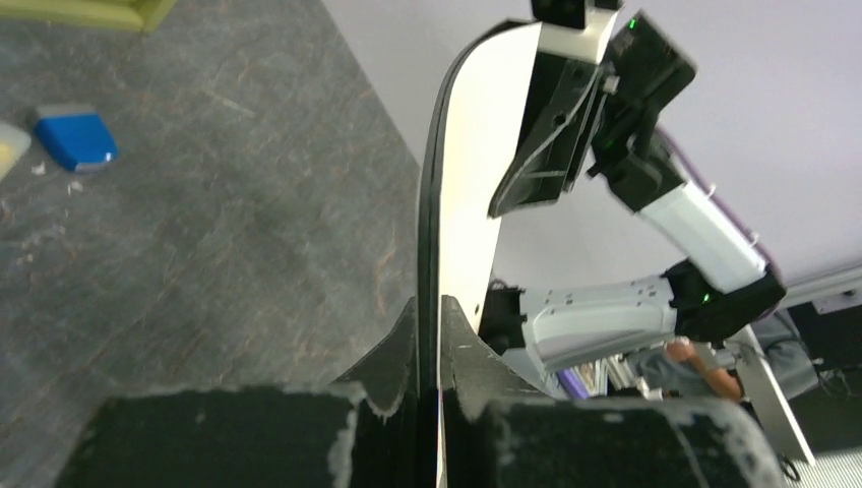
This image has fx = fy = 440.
<question>If air were blown at the blue eraser from the outside inward toward the photo's middle, which way would the blue eraser be pushed, right or left?</question>
<answer>right</answer>
<question>Which side of the image has the blue eraser in it, left or right?</question>
<answer>left</answer>
